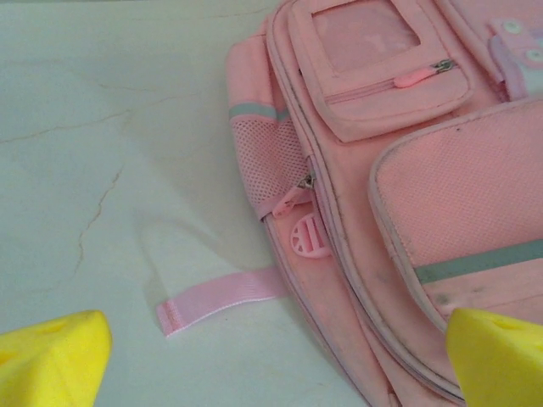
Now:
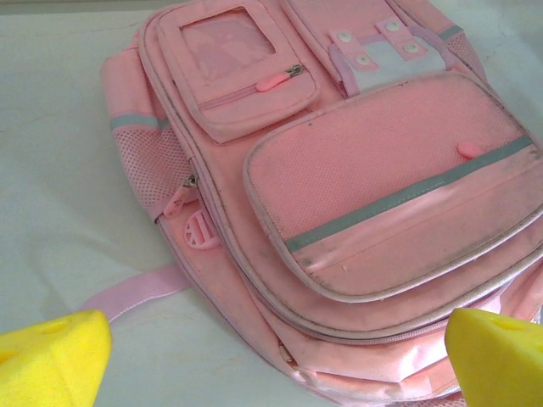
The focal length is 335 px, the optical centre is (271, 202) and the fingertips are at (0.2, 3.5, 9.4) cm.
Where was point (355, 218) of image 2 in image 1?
[517, 255]
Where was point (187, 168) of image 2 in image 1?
[301, 166]
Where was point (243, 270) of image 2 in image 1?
[355, 292]
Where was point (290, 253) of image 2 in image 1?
[420, 285]
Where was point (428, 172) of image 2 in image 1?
out of view
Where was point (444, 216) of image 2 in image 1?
out of view
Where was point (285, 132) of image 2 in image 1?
[425, 137]
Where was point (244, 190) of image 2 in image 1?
[368, 199]
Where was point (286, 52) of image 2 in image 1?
[433, 44]
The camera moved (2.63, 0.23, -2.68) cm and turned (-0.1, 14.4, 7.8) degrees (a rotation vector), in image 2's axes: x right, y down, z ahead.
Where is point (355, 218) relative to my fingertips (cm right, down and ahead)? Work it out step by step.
Same point in image 1: (517, 255)
Lens distortion: small
Corrected for the turn = (517, 255) rotated by (0.1, -14.4, -7.8) degrees = (410, 223)
Shift in x = 410 − 355 = 55 px
Pixels from centre = 410 − 271 = 139 px
Depth = (focal length × move right − pixels from centre × move ahead) ÷ shift = (335 × 2.63 − 139 × (-2.68)) ÷ 55 = (881.05 − (-372.52)) ÷ 55 = 1253.57 ÷ 55 = 22.8 cm
Right of the camera = (x − centre x) × depth ÷ focal length = (355 − 271) × 22.8 ÷ 335 = 5.7 cm
Down from the camera = (y − centre y) × depth ÷ focal length = (218 − 202) × 22.8 ÷ 335 = 1.1 cm
From the fingertips = (right, down, depth) − fingertips = (5.7, 1.1, 22.8) − (0.2, 3.5, 9.4) = (5.5, -2.4, 13.4) cm
Between the fingers? no
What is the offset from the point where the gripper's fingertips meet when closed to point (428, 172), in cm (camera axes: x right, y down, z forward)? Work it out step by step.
Same point in image 1: out of view, so can't triangulate
Depth ≈ 23.7 cm
Right of the camera = (x − centre x) × depth ÷ focal length = (428 − 271) × 23.7 ÷ 335 = 11.1 cm
Down from the camera = (y − centre y) × depth ÷ focal length = (172 − 202) × 23.7 ÷ 335 = -2.1 cm
From the fingertips = (right, down, depth) − fingertips = (11.1, -2.1, 23.7) − (0.2, 3.5, 9.4) = (10.9, -5.6, 14.3) cm
Between the fingers? no
